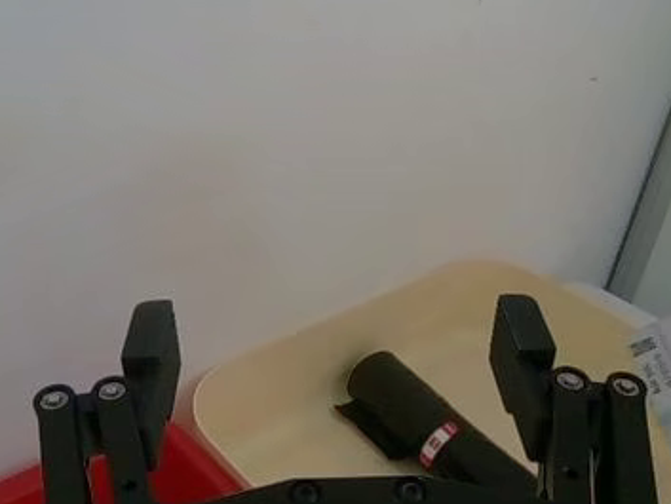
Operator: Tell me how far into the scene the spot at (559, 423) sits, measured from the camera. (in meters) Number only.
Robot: 0.14
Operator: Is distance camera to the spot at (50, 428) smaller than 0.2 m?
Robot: Yes.
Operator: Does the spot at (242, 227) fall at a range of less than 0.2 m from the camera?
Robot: No.
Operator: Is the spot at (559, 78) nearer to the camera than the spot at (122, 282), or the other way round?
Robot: spot at (122, 282)
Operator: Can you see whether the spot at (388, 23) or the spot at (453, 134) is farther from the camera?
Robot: spot at (453, 134)
